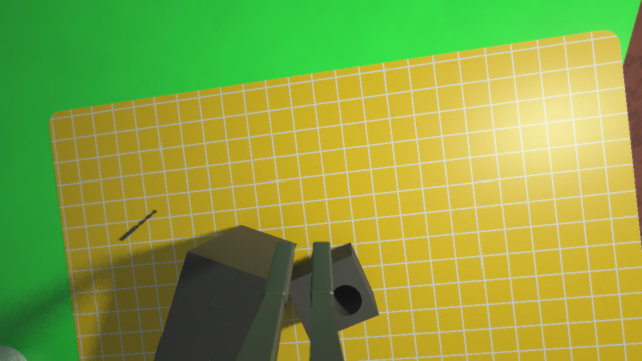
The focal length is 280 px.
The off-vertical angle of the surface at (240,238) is 0 deg.
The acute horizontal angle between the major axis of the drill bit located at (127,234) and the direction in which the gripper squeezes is 38 deg.
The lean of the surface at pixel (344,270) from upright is 90 deg.
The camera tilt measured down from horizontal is 85 deg.
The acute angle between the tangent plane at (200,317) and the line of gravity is 90 deg.
